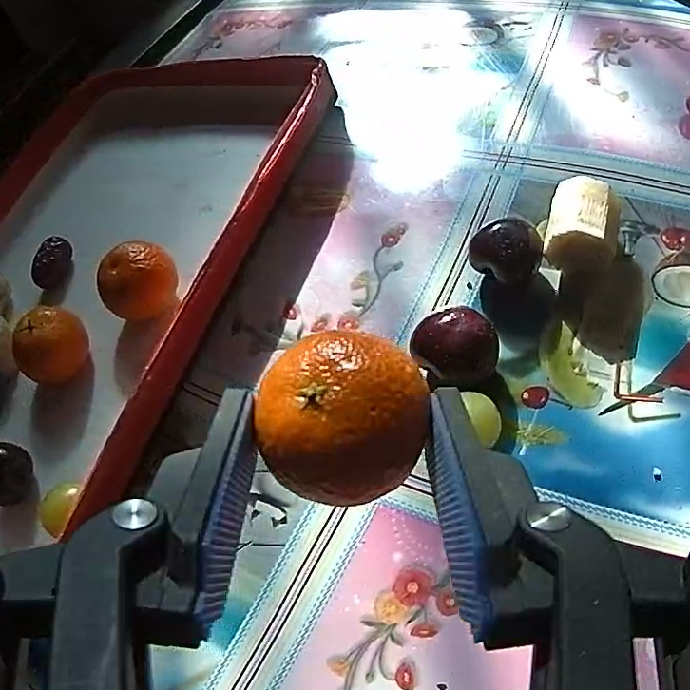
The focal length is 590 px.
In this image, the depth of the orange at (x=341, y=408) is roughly 4.2 in.
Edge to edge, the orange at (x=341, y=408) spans 1.4 in.
